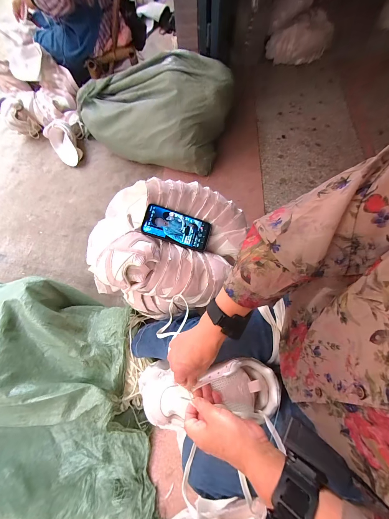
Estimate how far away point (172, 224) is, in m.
0.524
